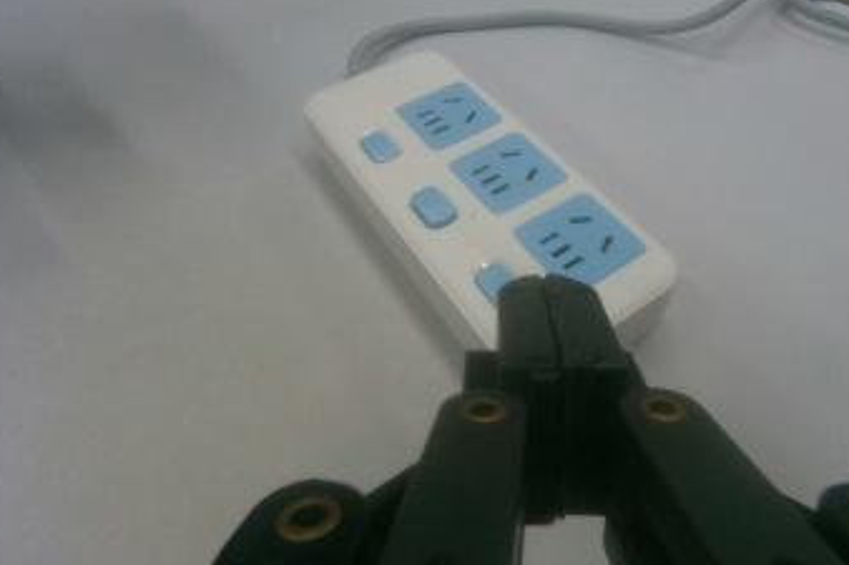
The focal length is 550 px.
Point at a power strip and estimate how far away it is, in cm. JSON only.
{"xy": [481, 207], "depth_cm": 19.8}
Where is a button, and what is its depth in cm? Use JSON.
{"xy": [430, 202], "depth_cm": 19.7}
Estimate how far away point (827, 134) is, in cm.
26.3
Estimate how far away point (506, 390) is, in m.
0.084
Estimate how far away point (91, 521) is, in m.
0.166
